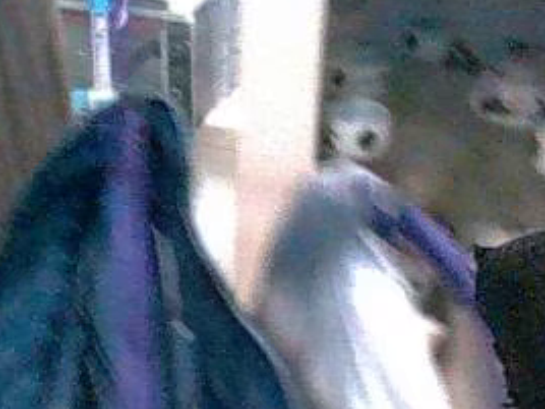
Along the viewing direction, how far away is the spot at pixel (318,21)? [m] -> 0.560 m.
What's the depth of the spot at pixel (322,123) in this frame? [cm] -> 62.5 cm.
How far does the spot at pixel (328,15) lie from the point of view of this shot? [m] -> 0.561 m.
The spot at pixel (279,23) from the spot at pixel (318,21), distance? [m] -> 0.026 m.
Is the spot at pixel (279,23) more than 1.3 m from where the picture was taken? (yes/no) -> No.
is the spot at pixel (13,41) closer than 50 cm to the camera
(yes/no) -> No.
